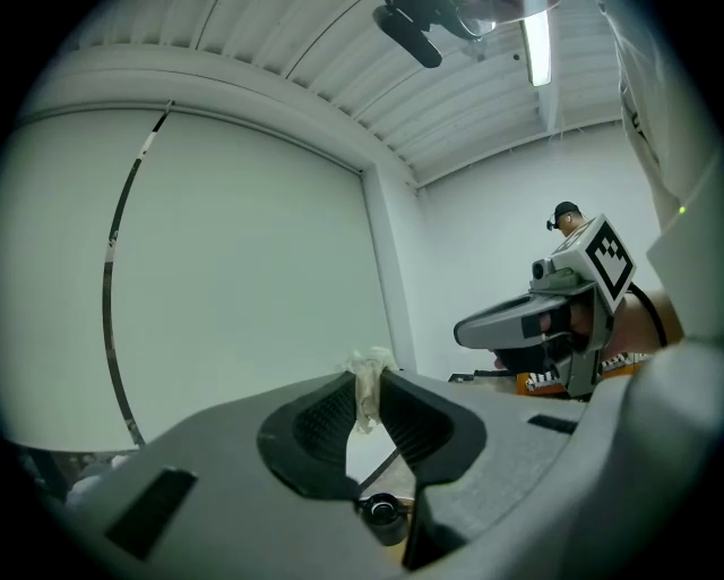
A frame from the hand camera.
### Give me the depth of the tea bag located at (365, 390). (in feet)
0.3

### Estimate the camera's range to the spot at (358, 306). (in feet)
4.4

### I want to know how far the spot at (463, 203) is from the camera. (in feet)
6.4

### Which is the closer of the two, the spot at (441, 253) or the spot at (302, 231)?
spot at (302, 231)

